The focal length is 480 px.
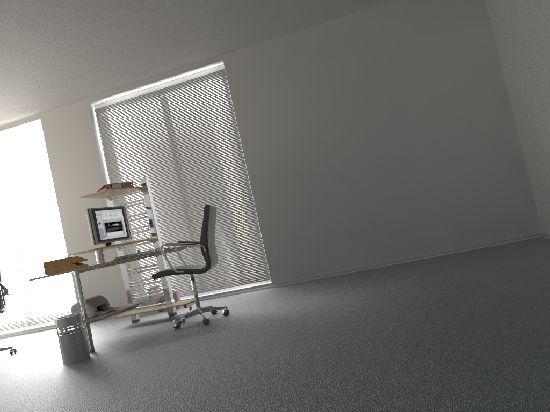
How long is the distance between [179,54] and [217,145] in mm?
1189

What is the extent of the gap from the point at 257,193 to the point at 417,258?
2.06 meters

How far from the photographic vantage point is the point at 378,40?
5.56 metres

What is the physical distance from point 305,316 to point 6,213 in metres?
5.36

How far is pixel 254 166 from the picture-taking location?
5943 mm

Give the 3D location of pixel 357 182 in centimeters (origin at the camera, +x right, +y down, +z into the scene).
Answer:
(98, -28, 563)

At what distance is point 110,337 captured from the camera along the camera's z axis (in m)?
4.70

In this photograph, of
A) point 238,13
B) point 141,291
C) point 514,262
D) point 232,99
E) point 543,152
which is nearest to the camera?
point 514,262

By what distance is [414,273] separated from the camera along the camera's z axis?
14.8ft

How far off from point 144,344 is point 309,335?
1643mm

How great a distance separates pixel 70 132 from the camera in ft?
21.6

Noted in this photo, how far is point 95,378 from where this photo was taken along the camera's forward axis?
3108mm

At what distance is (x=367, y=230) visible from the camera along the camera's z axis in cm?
561

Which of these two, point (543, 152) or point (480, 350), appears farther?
point (543, 152)

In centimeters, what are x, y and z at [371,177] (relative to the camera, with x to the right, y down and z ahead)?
(114, -33, 559)

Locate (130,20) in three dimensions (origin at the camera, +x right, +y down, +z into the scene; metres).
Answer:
(-1.41, -1.81, 4.65)

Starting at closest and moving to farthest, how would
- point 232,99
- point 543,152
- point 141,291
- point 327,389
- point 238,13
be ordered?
1. point 327,389
2. point 543,152
3. point 238,13
4. point 232,99
5. point 141,291

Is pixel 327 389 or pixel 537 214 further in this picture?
pixel 537 214

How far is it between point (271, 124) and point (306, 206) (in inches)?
43.5

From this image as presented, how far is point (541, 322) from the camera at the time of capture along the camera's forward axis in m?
2.25

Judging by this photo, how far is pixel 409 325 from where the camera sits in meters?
2.72

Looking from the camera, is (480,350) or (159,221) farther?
(159,221)

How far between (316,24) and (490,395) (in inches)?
197
